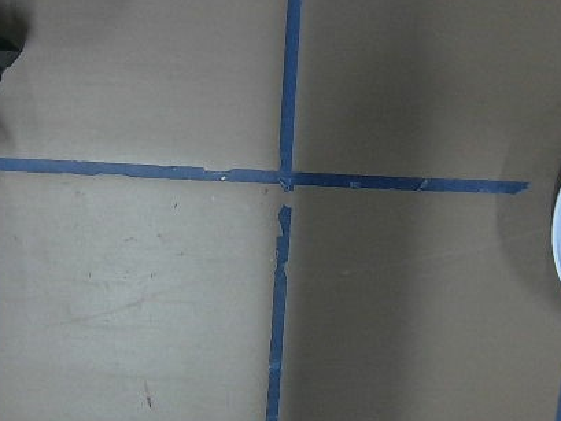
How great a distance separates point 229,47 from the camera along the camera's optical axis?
46.7 centimetres

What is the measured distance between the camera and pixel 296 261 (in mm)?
504

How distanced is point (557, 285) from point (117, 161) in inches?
14.19

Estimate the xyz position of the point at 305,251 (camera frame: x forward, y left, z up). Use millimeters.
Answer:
(503, -19, -33)

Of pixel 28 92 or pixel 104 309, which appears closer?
pixel 28 92

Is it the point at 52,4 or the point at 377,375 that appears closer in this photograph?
the point at 52,4

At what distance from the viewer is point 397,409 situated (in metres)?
0.535

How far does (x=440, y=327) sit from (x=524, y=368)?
8.0cm

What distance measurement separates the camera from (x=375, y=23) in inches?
18.41

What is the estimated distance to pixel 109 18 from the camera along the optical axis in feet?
1.507

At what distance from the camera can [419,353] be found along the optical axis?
20.65 inches

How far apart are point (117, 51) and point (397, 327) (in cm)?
30.6

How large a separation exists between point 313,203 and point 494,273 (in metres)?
0.155

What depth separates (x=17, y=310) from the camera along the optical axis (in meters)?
0.505

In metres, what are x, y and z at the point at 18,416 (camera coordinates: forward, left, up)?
(0.525, 0.221, -0.174)

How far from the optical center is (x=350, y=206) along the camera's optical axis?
1.628 ft

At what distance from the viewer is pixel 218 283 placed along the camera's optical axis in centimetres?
50.6

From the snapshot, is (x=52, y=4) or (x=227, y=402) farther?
(x=227, y=402)

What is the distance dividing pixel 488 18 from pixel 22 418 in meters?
0.488

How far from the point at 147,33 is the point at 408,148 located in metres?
0.212

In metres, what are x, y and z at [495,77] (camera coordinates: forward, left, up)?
(0.479, -0.159, 0.098)
